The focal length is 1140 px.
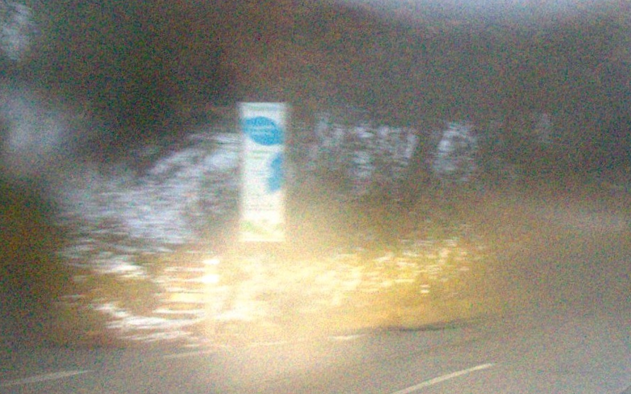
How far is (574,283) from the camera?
979 inches

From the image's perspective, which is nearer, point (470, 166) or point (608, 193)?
point (470, 166)

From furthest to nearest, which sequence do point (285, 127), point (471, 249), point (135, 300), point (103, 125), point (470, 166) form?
1. point (103, 125)
2. point (470, 166)
3. point (471, 249)
4. point (285, 127)
5. point (135, 300)

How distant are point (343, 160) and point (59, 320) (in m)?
6.34

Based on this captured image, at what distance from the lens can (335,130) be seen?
19.4m

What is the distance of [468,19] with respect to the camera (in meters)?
21.1

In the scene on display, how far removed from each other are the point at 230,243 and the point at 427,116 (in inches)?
229

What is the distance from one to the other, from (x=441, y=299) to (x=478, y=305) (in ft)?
4.74

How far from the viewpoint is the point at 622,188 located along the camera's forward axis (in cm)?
2956

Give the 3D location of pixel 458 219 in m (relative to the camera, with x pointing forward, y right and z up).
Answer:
(22.42, 2.83, -0.42)

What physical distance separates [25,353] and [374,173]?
884 centimetres

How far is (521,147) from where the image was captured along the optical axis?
2614 cm

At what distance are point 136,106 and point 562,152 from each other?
1066cm

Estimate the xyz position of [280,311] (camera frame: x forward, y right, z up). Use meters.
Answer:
(15.58, -0.48, -1.48)

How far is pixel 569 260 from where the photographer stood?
25.9 m

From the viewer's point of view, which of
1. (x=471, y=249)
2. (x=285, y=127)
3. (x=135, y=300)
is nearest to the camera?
(x=135, y=300)

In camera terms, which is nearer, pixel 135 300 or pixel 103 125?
pixel 135 300

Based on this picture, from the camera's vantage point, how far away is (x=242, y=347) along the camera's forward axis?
14851 millimetres

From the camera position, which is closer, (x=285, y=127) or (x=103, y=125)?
(x=285, y=127)

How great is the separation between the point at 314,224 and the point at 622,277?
12289mm

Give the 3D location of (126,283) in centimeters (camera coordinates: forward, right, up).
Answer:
(1599, -261, -114)

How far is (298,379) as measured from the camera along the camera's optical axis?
10.9 m

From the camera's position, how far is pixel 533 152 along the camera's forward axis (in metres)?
27.8
